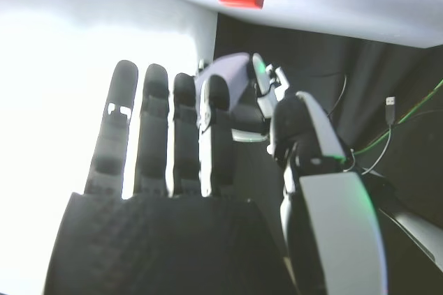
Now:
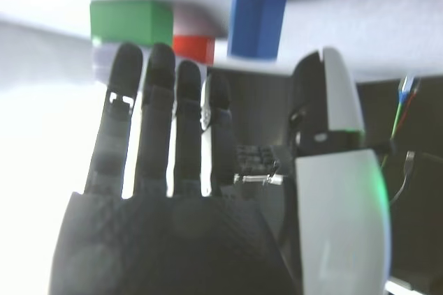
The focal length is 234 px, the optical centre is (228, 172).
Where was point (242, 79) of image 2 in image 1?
[293, 42]
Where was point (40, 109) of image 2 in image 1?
[112, 47]
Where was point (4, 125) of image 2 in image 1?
[84, 57]
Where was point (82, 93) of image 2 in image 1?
[145, 37]
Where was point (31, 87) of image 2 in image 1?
[106, 26]
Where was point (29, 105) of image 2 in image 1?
[104, 43]
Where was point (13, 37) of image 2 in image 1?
out of view
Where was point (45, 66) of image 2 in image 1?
[118, 9]
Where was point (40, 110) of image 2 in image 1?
[112, 48]
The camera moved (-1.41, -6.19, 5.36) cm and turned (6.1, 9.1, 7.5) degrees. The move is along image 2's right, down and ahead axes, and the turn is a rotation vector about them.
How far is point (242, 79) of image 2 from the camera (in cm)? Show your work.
Same point in image 1: (293, 42)
Lens distortion: small
Corrected for the turn = (293, 42) rotated by (-6.1, -9.1, -7.5) degrees = (238, 71)
Disparity in y = 71 - 79 = -8 px, too small to triangulate
Depth ≈ 92.4 cm
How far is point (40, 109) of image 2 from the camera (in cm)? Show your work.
Same point in image 1: (112, 47)
Lens distortion: too large to triangulate
Depth ≈ 40.9 cm
